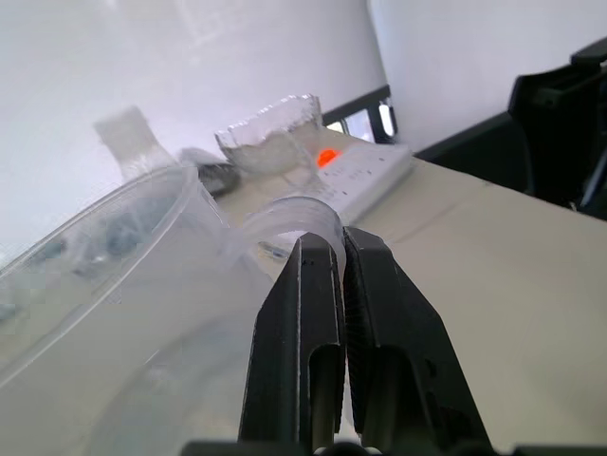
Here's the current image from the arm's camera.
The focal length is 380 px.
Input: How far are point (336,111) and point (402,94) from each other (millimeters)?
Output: About 167 mm apart.
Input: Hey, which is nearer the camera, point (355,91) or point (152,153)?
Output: Point (152,153) is nearer.
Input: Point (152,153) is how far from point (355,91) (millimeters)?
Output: It's about 572 mm.
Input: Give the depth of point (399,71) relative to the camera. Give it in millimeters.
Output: About 857 mm.
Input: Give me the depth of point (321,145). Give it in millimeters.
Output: Around 549 mm.
